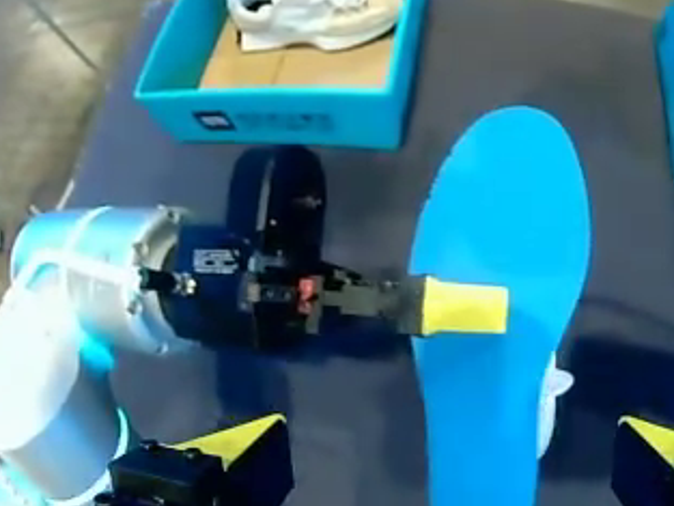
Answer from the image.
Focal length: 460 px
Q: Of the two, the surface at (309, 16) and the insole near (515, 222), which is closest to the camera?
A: insole near (515, 222)
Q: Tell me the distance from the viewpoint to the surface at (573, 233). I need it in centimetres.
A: 20.1
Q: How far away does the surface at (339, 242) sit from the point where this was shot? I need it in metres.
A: 0.606
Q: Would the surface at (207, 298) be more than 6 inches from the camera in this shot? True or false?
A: true
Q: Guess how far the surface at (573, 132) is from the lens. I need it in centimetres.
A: 56.8
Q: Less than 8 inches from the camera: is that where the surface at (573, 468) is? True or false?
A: false
